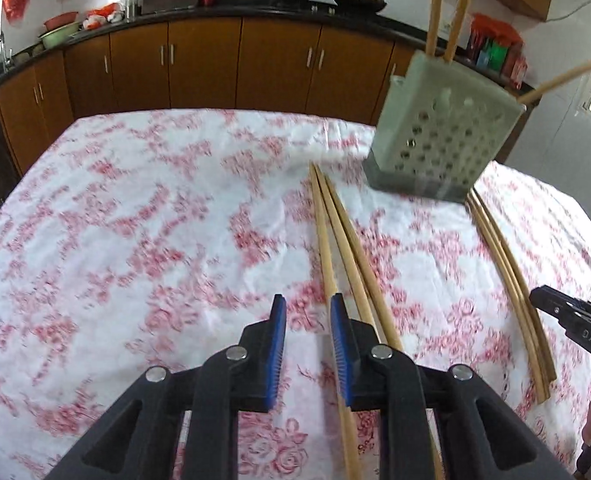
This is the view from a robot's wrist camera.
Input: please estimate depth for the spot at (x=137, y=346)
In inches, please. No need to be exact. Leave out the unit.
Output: 5
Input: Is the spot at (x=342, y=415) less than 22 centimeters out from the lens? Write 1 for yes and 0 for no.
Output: 1
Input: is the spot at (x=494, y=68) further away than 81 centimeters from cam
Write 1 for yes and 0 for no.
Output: 1
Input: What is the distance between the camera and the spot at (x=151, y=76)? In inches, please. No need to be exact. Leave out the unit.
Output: 42
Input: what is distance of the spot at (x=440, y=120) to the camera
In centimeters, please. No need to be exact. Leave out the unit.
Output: 19
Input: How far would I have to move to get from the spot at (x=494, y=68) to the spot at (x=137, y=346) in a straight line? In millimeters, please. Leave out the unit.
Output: 2282
